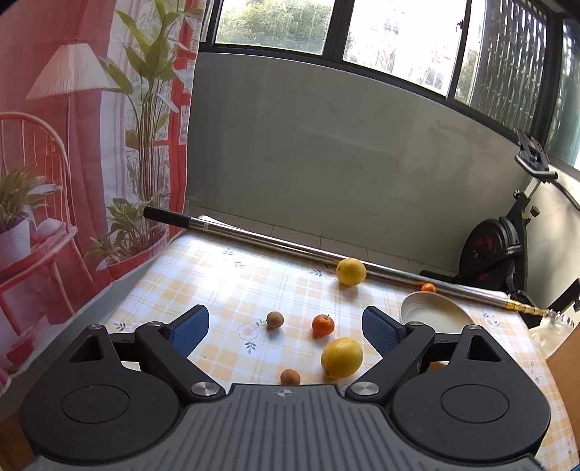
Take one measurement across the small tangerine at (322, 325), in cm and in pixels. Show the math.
Physical span ≈ 3.5 cm
Edges: (311, 325), (334, 325)
Apparent span = 334 - 311 = 23 px
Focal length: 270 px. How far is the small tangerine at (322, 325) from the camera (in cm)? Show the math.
Distance = focal length * physical span / apparent span = 270 * 3.5 / 23 = 41.1 cm
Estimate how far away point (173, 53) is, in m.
0.638
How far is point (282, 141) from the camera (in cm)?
140.9
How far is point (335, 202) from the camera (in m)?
1.538
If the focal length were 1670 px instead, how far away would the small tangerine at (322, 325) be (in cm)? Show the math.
Distance = focal length * physical span / apparent span = 1670 * 3.5 / 23 = 254.1 cm
